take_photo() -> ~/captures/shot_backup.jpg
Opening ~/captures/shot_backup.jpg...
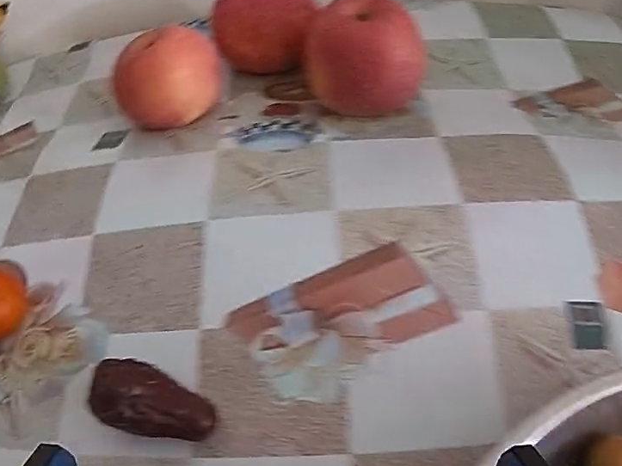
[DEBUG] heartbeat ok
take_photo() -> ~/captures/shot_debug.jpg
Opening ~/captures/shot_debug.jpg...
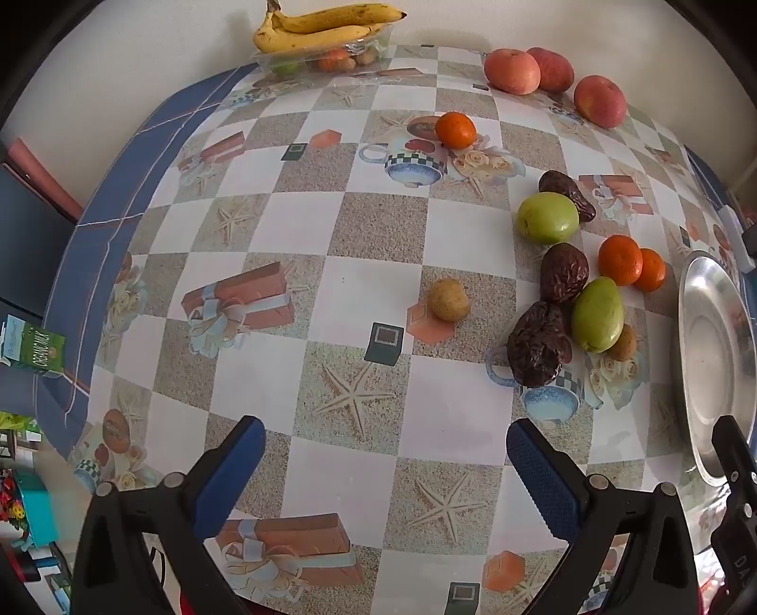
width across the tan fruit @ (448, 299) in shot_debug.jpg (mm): 25
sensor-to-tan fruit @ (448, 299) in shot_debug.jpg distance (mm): 162
